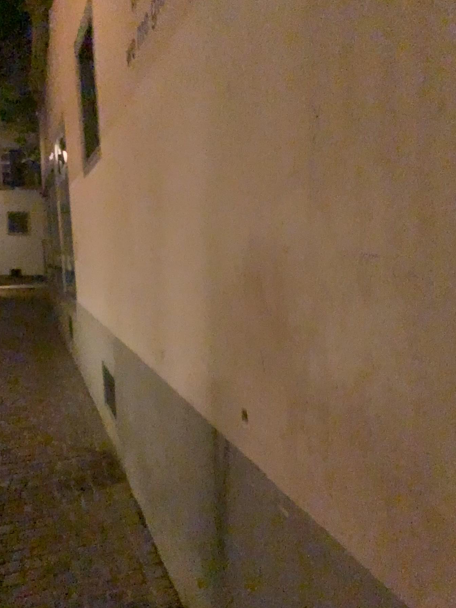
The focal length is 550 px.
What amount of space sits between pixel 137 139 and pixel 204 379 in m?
1.35

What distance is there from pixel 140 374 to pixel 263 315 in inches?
64.3

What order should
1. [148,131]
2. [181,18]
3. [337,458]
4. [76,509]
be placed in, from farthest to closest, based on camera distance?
[76,509]
[148,131]
[181,18]
[337,458]

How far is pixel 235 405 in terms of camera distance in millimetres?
1563

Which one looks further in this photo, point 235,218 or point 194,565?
point 194,565

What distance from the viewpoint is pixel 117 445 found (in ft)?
13.1

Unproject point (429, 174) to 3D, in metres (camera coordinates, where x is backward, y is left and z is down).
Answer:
(-0.75, -0.27, -0.18)

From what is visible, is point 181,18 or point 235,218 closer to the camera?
point 235,218

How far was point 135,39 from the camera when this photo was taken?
2542 mm

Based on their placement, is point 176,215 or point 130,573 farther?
point 130,573

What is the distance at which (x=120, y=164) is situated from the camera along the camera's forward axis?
124 inches

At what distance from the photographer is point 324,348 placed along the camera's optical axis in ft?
3.43

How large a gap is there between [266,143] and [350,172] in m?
0.36

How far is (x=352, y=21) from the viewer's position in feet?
2.92

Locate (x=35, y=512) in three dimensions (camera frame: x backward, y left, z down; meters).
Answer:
(-3.11, 1.09, 1.19)

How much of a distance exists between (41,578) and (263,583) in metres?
1.52

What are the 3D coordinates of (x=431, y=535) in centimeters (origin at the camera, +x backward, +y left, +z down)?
(-78, -29, 33)

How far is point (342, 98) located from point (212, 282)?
32.9 inches

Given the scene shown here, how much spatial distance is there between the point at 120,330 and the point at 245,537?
7.22 feet

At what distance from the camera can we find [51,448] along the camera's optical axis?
4.06 m

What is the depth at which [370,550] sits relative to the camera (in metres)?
0.93

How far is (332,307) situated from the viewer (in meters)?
1.01

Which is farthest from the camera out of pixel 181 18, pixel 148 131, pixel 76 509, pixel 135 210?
pixel 76 509
